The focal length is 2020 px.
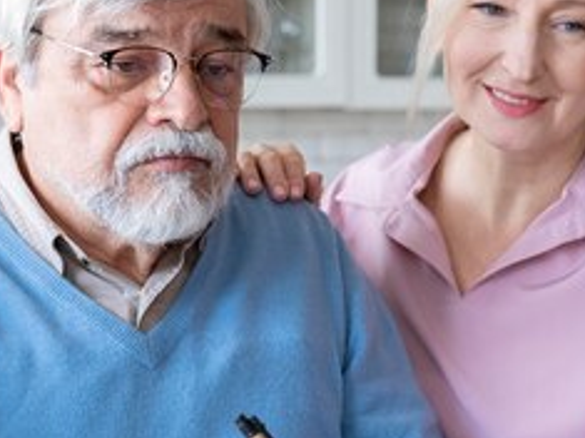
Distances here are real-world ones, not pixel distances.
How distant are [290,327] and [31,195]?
0.32m

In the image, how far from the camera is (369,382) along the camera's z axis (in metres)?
2.29

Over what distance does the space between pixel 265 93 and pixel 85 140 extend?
2.60m

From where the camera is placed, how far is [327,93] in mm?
4771

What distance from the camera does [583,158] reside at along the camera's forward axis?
2.57 metres

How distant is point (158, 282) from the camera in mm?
2172

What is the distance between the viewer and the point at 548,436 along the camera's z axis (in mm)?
2396

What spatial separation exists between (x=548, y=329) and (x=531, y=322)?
0.02m

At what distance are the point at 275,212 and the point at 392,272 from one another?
0.24 metres

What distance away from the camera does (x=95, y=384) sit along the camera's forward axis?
6.76ft

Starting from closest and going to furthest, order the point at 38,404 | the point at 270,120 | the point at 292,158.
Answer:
the point at 38,404 < the point at 292,158 < the point at 270,120

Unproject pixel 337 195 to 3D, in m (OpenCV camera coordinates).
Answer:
(0.06, -0.03, 2.70)

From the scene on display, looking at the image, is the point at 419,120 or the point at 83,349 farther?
the point at 419,120

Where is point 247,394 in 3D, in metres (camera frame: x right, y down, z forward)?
(-0.05, 0.19, 2.16)

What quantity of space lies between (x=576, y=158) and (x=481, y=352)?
0.29 m

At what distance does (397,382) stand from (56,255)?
442mm

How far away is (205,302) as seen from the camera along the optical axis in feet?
7.18

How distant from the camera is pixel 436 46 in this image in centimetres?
258

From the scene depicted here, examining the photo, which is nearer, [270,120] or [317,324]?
[317,324]

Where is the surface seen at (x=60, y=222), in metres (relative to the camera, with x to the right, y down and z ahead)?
(-0.25, 0.00, 2.20)

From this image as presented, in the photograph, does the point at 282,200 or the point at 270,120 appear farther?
the point at 270,120

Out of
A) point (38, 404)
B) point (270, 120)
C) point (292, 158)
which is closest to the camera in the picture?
point (38, 404)

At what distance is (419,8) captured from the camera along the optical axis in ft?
15.9
